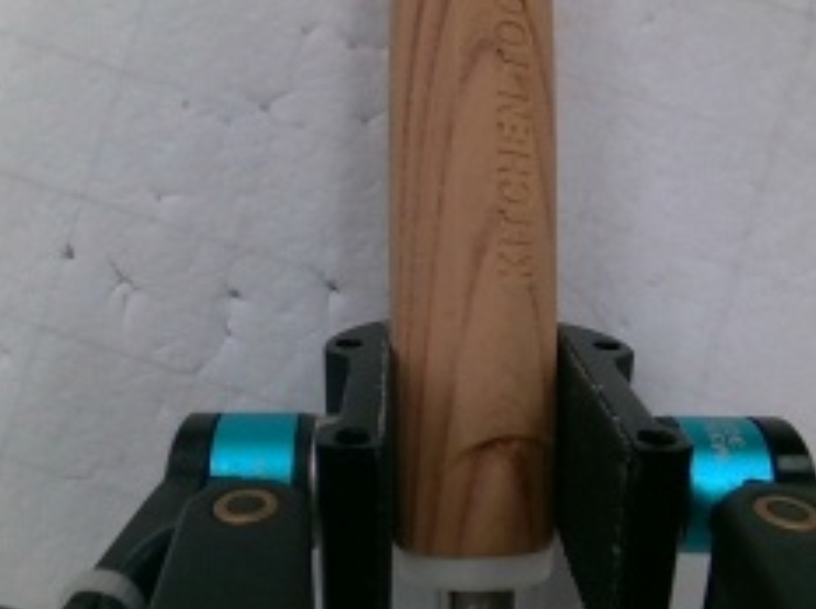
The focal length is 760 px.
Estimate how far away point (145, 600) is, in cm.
6.5
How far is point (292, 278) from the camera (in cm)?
11.2
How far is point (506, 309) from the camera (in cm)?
7.8
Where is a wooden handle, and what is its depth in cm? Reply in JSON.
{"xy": [474, 306], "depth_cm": 7.8}
